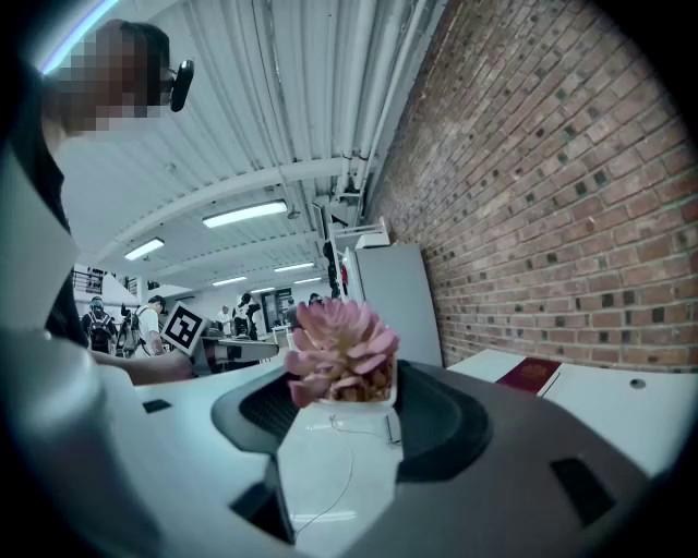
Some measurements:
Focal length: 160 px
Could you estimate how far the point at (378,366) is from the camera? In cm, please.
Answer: 8.1 cm
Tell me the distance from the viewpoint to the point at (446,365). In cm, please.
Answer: 110.5 cm
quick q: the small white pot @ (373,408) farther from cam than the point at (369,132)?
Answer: no
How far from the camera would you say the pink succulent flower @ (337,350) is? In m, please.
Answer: 0.084 m
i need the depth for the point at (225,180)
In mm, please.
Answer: 1628 mm
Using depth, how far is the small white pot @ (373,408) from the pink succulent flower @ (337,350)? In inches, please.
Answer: 1.5 in
